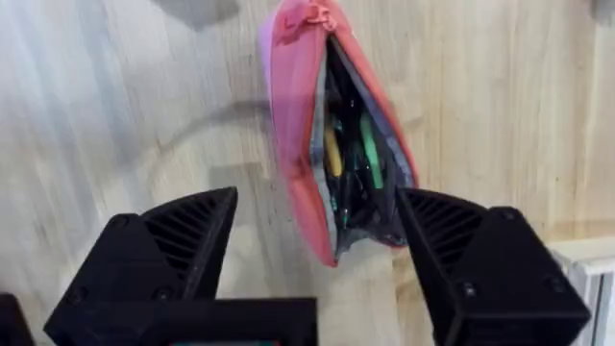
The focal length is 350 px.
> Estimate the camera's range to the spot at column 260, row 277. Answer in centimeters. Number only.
37.2
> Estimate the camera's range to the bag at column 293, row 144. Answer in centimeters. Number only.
26.9
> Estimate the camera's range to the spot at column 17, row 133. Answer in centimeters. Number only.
31.4
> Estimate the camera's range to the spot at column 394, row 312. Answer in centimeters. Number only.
39.9
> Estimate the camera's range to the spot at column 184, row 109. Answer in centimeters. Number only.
32.5
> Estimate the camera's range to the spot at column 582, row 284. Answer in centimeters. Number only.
37.0
